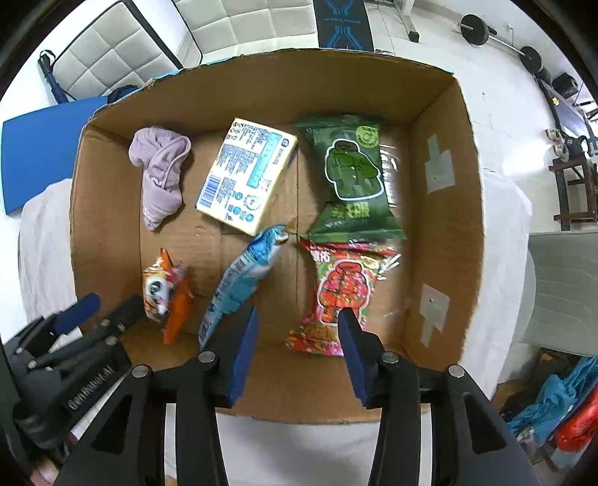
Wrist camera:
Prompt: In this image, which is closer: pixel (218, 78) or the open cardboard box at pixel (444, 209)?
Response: Pixel (218, 78)

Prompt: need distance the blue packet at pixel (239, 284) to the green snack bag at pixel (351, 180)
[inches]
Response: Approx. 6.3 inches

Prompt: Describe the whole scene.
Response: An open carton sits on a white-covered surface, holding several colourful packages and a crumpled piece of cloth. Black gripper jaws with blue tips reach in from the bottom and left edges. Around it are pale quilted seats, a barbell on the floor and some other clutter.

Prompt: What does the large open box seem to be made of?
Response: It seems to be made of brown cardboard.

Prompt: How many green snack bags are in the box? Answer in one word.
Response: One

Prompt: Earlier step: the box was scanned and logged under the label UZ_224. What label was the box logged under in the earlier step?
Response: The box was logged under the label UZ_224.

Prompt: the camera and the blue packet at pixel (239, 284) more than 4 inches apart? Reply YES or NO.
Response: YES

